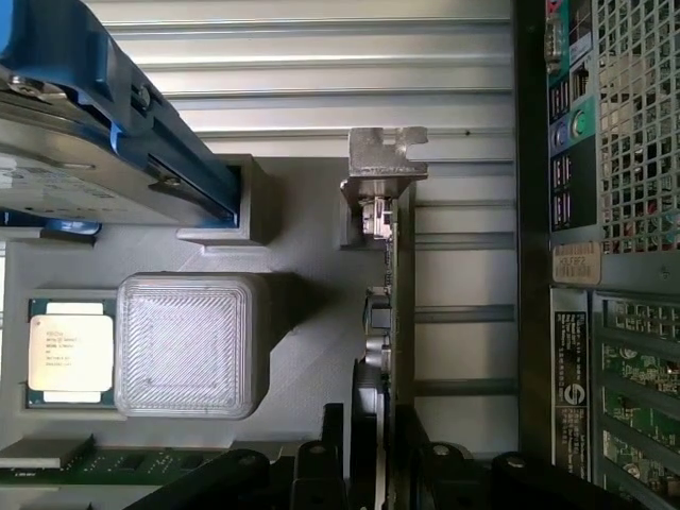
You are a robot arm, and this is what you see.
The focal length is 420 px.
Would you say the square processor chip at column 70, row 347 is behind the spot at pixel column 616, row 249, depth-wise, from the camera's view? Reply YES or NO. YES.
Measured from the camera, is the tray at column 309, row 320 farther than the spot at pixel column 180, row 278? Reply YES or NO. YES.
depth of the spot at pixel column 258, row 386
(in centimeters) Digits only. 8.4
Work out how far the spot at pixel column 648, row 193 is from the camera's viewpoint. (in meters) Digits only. 0.142
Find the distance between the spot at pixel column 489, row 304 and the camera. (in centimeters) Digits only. 22.7
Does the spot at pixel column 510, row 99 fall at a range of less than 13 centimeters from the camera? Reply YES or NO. NO.
